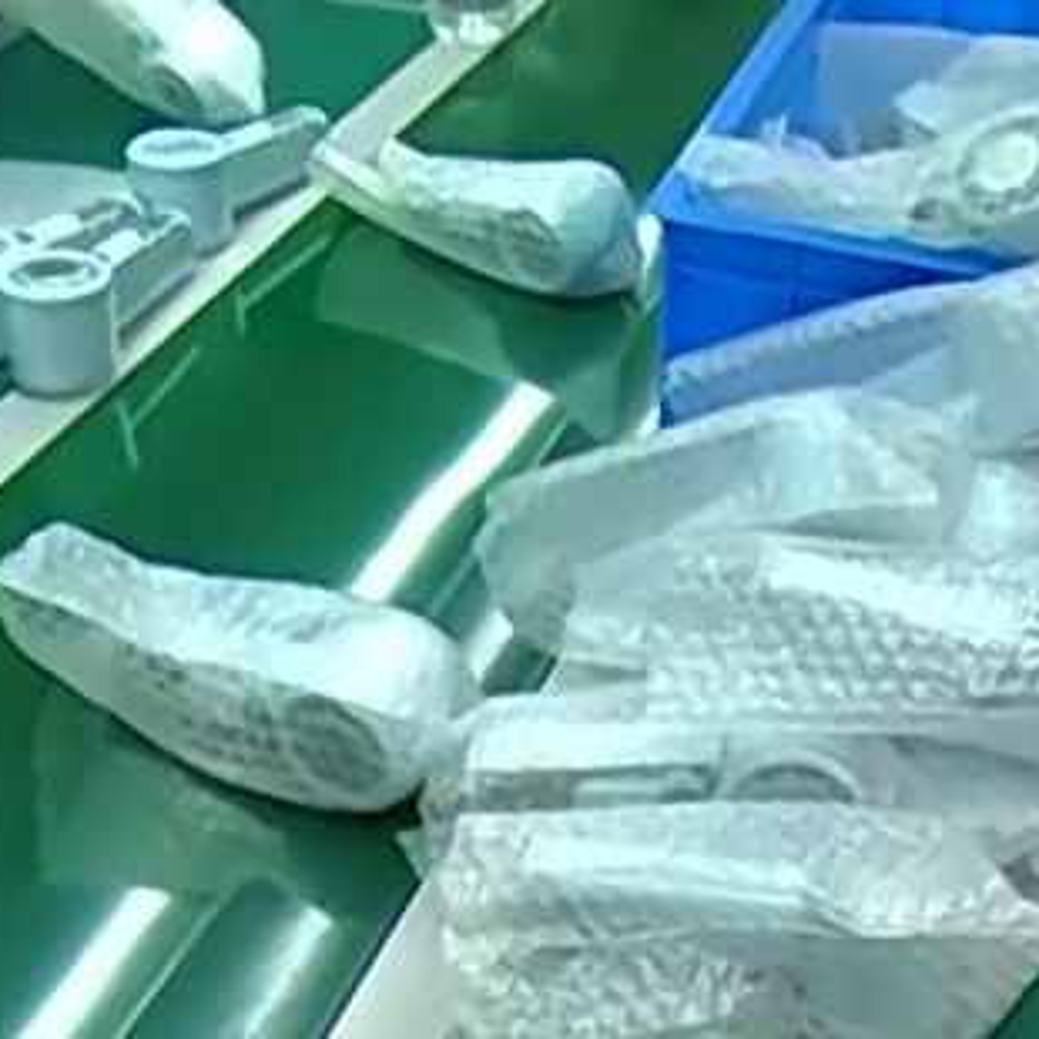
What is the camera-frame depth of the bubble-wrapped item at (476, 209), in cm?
115.3
